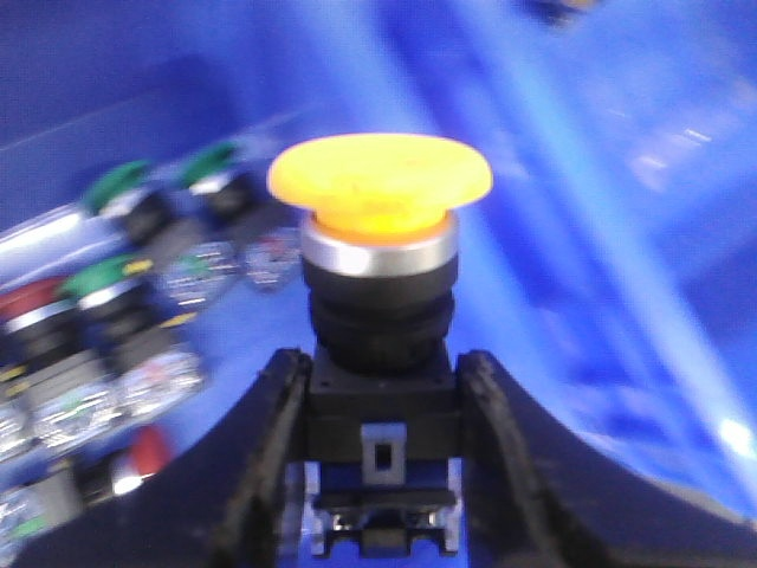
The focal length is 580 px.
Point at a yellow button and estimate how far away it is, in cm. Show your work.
Pixel: (374, 188)
Edges: (269, 187), (490, 187)
Apparent size = 490 − 269 = 221 px
Physical size ≈ 4.1 cm
Distance = focal length × physical size / apparent size = 580 × 4.1 / 221 = 10.8 cm
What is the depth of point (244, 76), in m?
0.264
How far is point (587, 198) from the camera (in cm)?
19.6
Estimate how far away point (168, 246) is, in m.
0.294
